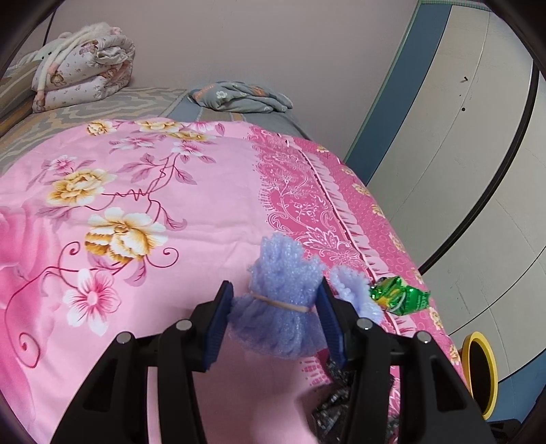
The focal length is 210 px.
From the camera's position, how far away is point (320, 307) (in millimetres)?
99

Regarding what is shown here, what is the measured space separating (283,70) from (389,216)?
1.19 meters

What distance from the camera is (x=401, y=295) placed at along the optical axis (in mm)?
200

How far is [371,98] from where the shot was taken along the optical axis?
1.27 m

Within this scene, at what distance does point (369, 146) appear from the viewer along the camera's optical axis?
1.38 metres

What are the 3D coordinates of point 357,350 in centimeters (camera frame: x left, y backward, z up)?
(-3.1, -6.4, -4.3)

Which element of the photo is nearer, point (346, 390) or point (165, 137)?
point (346, 390)

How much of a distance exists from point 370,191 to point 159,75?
1.71m

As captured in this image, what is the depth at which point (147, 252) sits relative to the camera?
7.14 inches

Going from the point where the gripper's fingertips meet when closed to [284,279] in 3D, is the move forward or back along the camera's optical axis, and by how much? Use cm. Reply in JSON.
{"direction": "back", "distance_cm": 2.0}

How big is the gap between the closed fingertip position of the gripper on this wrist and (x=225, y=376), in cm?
8.4

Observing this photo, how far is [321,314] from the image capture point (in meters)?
0.10

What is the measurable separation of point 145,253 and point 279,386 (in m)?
0.17

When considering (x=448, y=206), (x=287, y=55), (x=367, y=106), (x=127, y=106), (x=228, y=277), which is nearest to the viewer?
(x=228, y=277)

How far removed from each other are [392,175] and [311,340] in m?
1.36

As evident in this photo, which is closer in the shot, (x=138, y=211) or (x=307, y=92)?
(x=138, y=211)

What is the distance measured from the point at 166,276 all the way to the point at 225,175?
0.673 feet

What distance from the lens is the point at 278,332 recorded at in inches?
3.78

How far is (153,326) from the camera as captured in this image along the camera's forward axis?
138 mm

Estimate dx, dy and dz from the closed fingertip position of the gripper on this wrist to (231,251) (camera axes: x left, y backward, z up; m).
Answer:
(0.044, -0.091, 0.015)

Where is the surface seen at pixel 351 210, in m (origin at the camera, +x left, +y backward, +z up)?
(-0.153, -0.386, 0.042)

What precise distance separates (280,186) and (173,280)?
0.797 ft

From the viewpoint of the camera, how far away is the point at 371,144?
4.453 ft

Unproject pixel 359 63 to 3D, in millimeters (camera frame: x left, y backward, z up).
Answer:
(-636, -1059, 1234)

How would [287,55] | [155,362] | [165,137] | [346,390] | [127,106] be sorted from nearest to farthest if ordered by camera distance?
[155,362] → [346,390] → [165,137] → [127,106] → [287,55]

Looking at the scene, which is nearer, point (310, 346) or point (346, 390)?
point (310, 346)

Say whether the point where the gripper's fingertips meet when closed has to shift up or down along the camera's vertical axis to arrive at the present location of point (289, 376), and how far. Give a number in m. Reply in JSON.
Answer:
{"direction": "down", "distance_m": 0.085}
